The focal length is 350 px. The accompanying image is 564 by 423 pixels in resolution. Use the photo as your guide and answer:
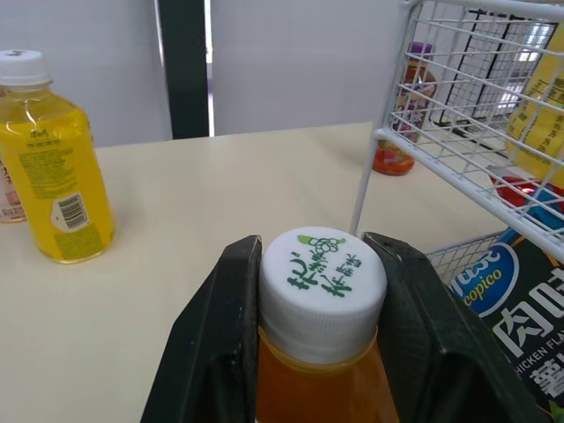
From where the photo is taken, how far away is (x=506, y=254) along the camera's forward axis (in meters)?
0.182

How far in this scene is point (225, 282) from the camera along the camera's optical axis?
72mm

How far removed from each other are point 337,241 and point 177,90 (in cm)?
56.5

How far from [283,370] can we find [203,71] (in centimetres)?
57.9

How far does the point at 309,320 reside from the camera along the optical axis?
72mm

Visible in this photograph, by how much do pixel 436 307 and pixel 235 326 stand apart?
0.037 metres

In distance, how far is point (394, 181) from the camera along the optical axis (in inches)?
17.71

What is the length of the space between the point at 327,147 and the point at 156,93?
1.146 feet

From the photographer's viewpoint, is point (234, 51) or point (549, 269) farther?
point (234, 51)

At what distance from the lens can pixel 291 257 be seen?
85 millimetres

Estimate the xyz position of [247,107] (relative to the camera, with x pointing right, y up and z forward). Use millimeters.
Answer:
(-72, 212, 699)

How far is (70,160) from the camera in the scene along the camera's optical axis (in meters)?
0.246

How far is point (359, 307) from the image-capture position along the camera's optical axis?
0.073 m

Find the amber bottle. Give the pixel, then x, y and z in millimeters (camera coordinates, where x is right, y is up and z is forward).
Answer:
[317,388], at (8, -42, 83)

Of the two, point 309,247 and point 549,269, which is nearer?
point 309,247

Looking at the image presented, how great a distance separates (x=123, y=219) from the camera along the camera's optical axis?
1.130 feet

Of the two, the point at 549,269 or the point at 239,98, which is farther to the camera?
the point at 239,98

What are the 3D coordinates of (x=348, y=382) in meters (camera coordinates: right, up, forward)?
(0.016, -0.042, 0.085)
